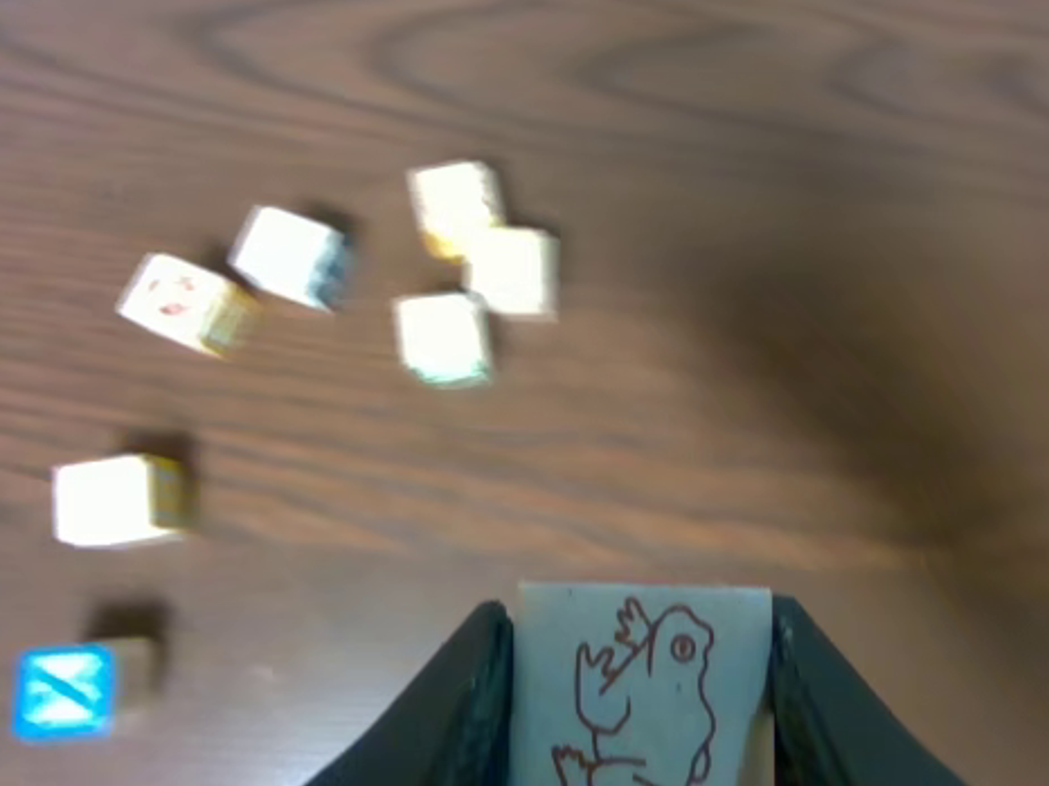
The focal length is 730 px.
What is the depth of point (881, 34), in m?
0.397
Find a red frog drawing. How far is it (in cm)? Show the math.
Position in the image: (644, 712)
Opposite edges: (577, 700), (707, 700)
Size in the image = 707 - 577 = 130 px
Real size ~ 1.4 cm
Depth = focal length * real size / size in the image = 730 * 1.4 / 130 = 7.9 cm
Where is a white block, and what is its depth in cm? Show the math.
Position in the image: (120, 492)
Opposite edges: (119, 456), (119, 543)
Size in the image = 543 - 456 = 87 px
Real size ~ 3.4 cm
Depth = focal length * real size / size in the image = 730 * 3.4 / 87 = 28.5 cm
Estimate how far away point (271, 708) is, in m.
0.298
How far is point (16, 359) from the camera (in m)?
0.321
